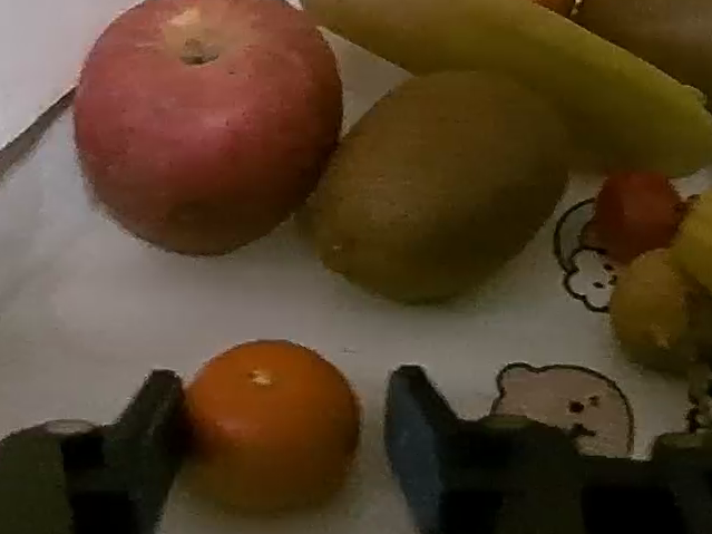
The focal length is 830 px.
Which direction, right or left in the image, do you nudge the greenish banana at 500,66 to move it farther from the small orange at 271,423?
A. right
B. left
A.

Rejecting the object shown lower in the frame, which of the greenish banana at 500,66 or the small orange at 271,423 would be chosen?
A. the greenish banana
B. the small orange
A.

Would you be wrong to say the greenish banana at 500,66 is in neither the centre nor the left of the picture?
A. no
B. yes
A.

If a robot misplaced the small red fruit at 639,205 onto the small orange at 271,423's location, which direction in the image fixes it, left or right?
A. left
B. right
B.

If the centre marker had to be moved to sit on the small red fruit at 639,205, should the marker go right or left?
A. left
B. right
B.

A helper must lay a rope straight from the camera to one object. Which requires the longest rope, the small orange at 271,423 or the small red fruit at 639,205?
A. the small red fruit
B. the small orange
A.

